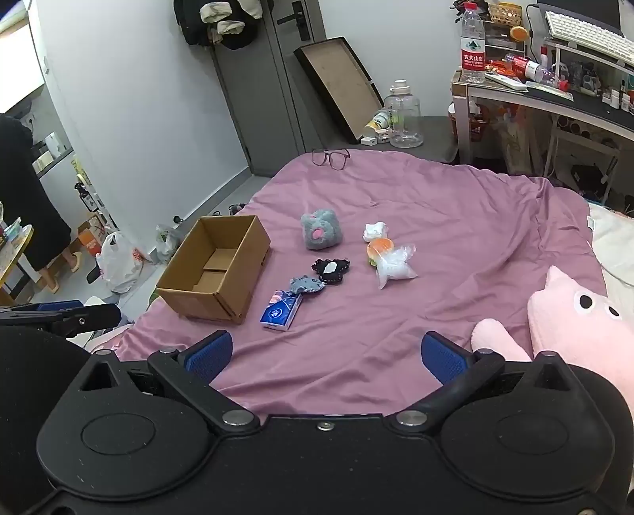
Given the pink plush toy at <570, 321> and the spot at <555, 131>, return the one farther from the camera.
The more distant is the spot at <555, 131>.
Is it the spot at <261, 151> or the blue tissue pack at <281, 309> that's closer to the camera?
The blue tissue pack at <281, 309> is closer.
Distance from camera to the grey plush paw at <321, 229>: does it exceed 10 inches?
yes
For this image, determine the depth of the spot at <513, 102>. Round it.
I'd estimate 21 inches.
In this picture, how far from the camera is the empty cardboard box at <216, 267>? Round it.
24 inches, roughly.
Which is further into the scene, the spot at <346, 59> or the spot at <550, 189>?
That's the spot at <346, 59>.
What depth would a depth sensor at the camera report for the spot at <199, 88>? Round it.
Looks like 55 inches.
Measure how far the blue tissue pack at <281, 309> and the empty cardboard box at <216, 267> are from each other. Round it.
I'd say 9 inches.
